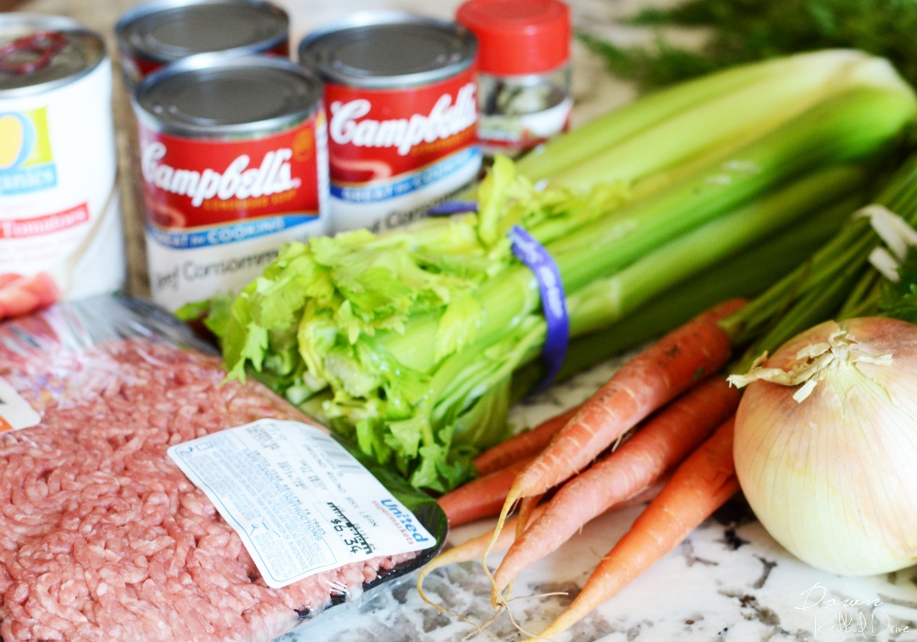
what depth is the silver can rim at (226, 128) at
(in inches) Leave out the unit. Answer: 19.5
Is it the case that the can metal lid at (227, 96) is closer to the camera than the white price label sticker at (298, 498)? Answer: No
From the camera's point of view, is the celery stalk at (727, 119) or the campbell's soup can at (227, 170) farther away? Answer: celery stalk
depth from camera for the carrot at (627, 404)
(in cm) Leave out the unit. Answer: 49.8
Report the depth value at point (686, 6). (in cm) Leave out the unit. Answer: 81.9
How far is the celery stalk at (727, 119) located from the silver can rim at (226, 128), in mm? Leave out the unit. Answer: 227
